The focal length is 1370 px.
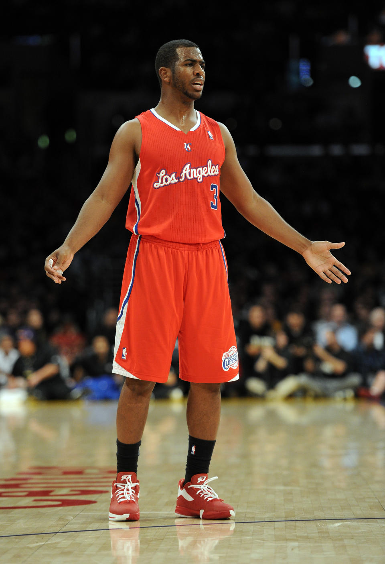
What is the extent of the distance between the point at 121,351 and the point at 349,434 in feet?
18.4

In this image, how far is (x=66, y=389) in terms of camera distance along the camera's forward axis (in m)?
18.5

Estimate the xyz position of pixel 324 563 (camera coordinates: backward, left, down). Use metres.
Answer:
(-4.09, -0.39, 0.84)

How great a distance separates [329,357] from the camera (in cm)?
1828

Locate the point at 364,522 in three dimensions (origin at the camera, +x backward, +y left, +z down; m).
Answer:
(-5.15, -0.65, 0.90)

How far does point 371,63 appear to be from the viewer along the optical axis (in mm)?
34687

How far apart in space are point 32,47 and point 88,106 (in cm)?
214

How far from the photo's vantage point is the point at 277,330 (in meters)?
19.3

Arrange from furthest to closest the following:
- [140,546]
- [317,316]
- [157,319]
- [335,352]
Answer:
[317,316]
[335,352]
[157,319]
[140,546]

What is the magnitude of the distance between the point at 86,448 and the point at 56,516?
13.1 feet

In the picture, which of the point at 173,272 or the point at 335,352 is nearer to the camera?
the point at 173,272

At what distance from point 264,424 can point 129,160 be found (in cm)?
724

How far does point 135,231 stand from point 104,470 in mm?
2440

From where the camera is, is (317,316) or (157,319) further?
(317,316)

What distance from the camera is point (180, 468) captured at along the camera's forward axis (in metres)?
7.87

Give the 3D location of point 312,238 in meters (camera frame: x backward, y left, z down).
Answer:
(-31.59, -2.77, -1.01)

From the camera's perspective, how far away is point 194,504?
5586mm

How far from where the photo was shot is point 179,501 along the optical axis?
18.7 feet

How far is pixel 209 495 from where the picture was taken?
5.59 metres

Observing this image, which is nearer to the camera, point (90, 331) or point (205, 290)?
point (205, 290)

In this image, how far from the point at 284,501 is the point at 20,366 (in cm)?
1291

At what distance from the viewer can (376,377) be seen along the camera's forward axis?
18.0 m

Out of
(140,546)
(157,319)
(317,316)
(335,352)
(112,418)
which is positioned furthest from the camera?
(317,316)
